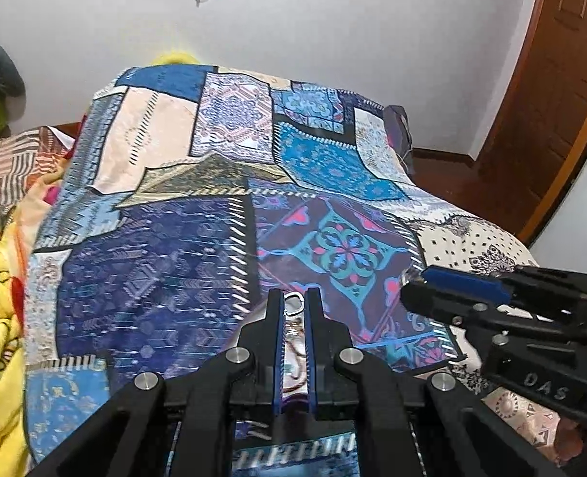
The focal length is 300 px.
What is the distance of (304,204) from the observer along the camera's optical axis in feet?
1.123

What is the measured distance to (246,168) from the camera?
16.84 inches

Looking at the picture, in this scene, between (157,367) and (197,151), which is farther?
(197,151)

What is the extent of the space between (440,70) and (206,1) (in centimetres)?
139.4

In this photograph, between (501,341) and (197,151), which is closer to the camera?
(501,341)

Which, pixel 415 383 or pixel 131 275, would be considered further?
pixel 131 275

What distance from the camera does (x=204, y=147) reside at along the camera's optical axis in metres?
0.539

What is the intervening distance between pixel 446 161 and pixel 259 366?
2.336 metres

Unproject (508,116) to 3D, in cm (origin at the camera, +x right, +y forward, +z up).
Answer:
(153.7, 157.2, 85.1)

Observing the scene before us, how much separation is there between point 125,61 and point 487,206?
2376 millimetres

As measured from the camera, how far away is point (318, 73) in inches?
53.62

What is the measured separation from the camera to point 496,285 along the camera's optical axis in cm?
13.9

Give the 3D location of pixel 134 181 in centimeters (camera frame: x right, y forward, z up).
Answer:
(-25.4, 42.1, 8.8)

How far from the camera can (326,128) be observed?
2.270 feet

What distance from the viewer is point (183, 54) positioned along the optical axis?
3.665ft

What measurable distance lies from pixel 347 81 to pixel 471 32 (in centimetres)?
94.2

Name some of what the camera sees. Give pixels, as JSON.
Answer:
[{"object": "wooden door", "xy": [570, 72]}, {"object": "white dish", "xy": [293, 302]}]

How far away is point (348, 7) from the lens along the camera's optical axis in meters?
1.113
